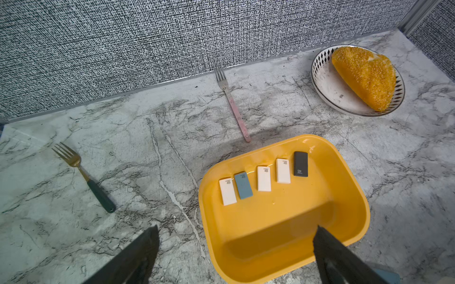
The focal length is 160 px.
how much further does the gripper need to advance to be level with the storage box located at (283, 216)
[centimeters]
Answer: Roughly 13.8 cm
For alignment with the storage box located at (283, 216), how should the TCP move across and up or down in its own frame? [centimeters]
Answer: 9.1 cm to the right, 14.9 cm down
